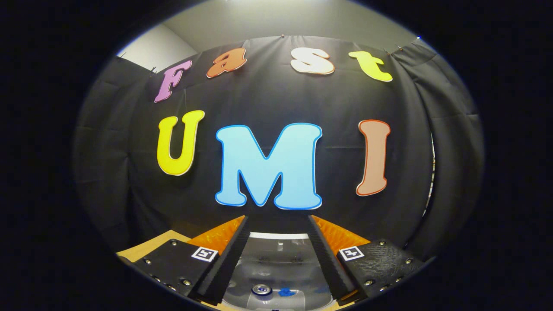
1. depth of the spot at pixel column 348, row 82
The camera sees the spot at pixel column 348, row 82 at a depth of 39.4 centimetres.
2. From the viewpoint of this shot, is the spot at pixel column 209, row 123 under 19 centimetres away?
No.
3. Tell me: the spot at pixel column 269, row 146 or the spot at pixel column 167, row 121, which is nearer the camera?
Of the spot at pixel column 269, row 146 and the spot at pixel column 167, row 121, the one in front from the camera's view is the spot at pixel column 269, row 146.
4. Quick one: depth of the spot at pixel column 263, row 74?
The photo places the spot at pixel column 263, row 74 at a depth of 43.6 centimetres.
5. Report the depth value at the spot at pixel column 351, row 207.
In this image, the depth of the spot at pixel column 351, row 207 is roughly 40.5 centimetres.
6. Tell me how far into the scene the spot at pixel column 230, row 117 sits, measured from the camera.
The camera sees the spot at pixel column 230, row 117 at a depth of 43.9 centimetres.
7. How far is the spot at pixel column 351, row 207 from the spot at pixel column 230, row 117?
The distance of the spot at pixel column 351, row 207 from the spot at pixel column 230, row 117 is about 55.1 centimetres.
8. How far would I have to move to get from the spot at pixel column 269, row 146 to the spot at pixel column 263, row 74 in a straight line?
Straight-line distance, the spot at pixel column 269, row 146 to the spot at pixel column 263, row 74: 32.5 centimetres.
